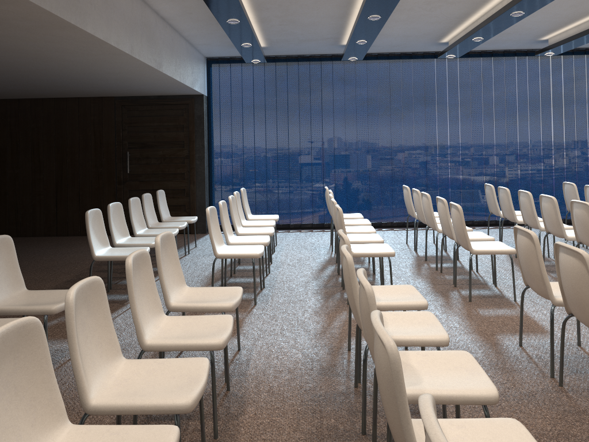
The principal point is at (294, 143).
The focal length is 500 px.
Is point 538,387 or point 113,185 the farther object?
point 113,185

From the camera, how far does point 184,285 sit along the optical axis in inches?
142

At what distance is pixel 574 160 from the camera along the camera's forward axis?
8.99 metres

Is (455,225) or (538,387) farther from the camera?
(455,225)

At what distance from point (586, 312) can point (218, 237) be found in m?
3.39

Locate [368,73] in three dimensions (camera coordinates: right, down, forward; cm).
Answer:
(133, -125, 905)

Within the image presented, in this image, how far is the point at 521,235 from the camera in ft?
11.2

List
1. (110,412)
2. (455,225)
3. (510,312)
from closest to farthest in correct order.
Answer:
(110,412)
(510,312)
(455,225)

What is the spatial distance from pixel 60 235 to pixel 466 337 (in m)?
7.46

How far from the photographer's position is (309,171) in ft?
29.8

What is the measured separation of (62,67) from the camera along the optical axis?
5.82 meters

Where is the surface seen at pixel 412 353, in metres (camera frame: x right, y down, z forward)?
(0.56, 1.00, 2.40)

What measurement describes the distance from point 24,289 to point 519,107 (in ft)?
26.9

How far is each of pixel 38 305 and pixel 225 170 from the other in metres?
5.86

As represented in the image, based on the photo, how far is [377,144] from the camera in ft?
29.8

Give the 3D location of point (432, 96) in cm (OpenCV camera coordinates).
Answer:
(249, -84, 906)

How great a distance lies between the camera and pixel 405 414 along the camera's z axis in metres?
1.42

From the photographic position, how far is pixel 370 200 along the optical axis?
29.6 feet

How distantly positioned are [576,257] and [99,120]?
803 centimetres

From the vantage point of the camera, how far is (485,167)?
8.99 m

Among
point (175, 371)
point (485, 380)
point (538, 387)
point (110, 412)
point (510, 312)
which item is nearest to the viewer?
point (110, 412)

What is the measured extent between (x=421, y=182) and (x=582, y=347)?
5505 millimetres

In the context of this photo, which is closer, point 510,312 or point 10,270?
point 10,270
